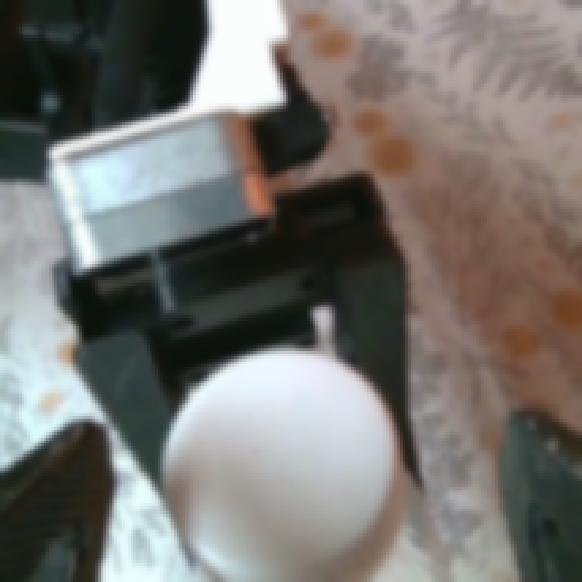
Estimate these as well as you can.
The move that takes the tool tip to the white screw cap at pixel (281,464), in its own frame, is 0.4 cm left, 0.4 cm down and 0.0 cm forward.
